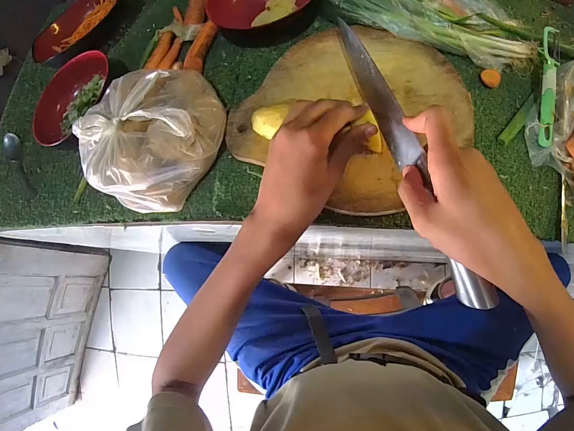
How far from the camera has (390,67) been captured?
35.7cm

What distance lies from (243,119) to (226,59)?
11.6cm

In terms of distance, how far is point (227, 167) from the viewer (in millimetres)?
380

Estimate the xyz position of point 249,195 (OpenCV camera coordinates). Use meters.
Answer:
(-0.041, -0.022, 0.370)

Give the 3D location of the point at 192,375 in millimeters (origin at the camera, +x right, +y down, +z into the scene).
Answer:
(-106, 163, 328)

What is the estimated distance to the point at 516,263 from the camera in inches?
7.57

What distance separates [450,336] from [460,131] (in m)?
0.355

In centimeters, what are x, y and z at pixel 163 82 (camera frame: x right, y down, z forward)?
(-13.9, -14.6, 34.0)

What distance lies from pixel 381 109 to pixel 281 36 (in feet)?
0.642

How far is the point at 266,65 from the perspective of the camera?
1.314 feet

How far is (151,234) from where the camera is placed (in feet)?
4.959

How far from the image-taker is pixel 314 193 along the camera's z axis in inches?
11.64

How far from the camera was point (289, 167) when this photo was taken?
0.949ft

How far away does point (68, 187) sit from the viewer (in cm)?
41.4

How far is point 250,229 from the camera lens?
12.39 inches

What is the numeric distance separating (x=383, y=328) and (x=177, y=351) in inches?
13.32

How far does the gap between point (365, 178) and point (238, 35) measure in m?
0.276

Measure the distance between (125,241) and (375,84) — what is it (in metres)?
1.439
